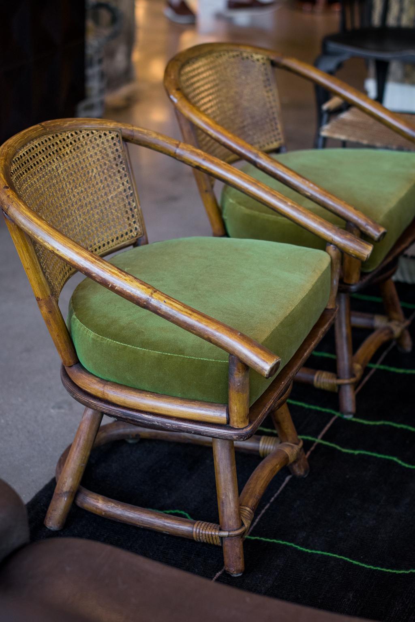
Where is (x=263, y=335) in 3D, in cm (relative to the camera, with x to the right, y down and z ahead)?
(9, 4, 111)

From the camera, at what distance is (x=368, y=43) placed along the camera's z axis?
8.73 feet

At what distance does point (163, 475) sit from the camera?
154 centimetres

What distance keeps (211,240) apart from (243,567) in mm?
627

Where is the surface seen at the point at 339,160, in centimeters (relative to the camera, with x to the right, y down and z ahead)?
(34, -38, 180)

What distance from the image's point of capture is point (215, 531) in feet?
4.12

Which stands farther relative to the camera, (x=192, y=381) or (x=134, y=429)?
(x=134, y=429)

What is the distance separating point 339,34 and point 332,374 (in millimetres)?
1628

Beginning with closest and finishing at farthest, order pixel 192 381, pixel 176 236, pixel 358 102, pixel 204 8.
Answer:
pixel 192 381 → pixel 358 102 → pixel 176 236 → pixel 204 8

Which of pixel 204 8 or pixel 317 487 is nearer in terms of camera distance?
pixel 317 487

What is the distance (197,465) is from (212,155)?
696mm

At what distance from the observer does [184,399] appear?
3.68 feet

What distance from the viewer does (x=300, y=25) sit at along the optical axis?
24.2 ft

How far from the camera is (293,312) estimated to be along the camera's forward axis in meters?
1.19

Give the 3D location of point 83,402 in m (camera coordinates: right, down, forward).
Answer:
(-0.21, 0.16, 1.21)

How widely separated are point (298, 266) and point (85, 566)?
0.71 meters

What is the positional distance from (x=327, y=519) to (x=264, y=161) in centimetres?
74

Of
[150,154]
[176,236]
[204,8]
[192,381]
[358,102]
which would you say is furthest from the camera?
[204,8]

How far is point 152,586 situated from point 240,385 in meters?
0.36

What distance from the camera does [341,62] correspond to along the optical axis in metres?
2.71

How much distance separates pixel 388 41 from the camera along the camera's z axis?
2709 mm

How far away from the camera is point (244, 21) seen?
25.5 ft

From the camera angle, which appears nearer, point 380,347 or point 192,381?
point 192,381
